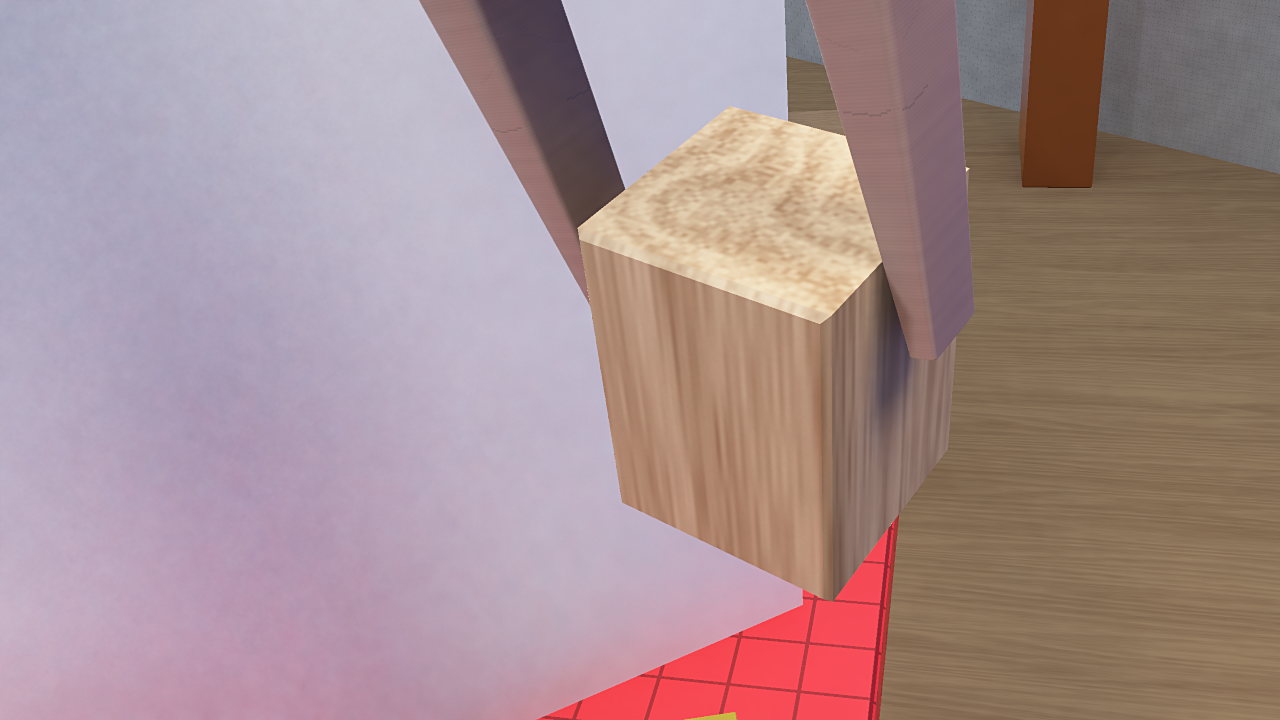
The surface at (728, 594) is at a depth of 0.449 m.
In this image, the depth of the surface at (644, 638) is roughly 0.439 m.
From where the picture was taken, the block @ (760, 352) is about 0.179 m away.
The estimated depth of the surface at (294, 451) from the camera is 0.347 m.
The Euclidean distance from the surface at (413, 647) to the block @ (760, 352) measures 0.249 m.
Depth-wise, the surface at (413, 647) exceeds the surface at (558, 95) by 0.186 m.
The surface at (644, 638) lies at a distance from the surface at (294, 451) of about 0.152 m.
